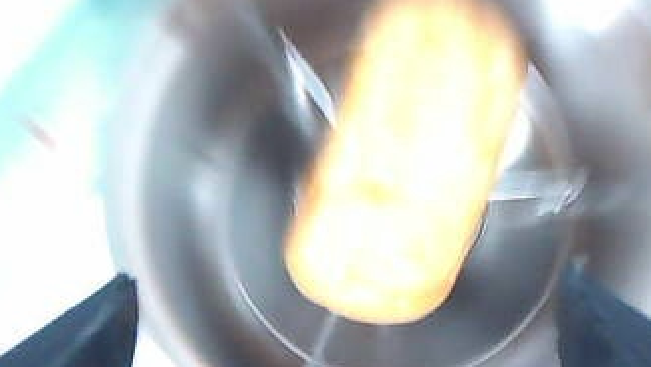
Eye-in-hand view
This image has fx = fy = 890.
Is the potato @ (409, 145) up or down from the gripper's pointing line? Down.
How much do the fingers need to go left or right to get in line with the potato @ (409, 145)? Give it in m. Right: 0.016 metres.
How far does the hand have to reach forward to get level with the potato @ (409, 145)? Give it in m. Roughly 0.099 metres.
